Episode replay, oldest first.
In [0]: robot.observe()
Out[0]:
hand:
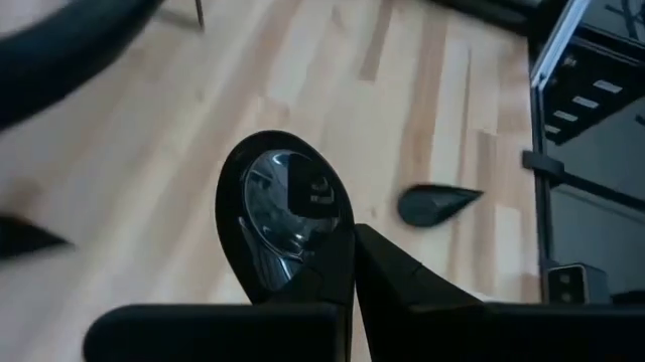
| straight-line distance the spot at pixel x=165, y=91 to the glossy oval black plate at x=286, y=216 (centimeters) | 32 |
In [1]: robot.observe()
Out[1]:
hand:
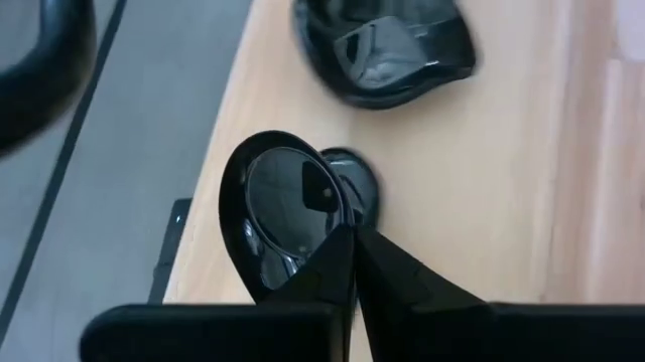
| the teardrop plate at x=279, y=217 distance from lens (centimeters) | 11 |
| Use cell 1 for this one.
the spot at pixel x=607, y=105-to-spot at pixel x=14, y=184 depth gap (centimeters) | 132 |
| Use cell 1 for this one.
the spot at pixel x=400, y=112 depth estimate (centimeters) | 20 |
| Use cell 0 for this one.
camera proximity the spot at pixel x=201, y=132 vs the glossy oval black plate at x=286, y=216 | glossy oval black plate at x=286, y=216 |
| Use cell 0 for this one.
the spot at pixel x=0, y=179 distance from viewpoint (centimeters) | 29 |
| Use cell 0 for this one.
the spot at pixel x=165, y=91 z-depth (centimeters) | 36 |
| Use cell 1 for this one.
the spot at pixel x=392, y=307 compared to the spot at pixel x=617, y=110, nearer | spot at pixel x=392, y=307 |
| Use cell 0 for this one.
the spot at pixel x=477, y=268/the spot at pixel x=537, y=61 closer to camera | spot at pixel x=477, y=268 |
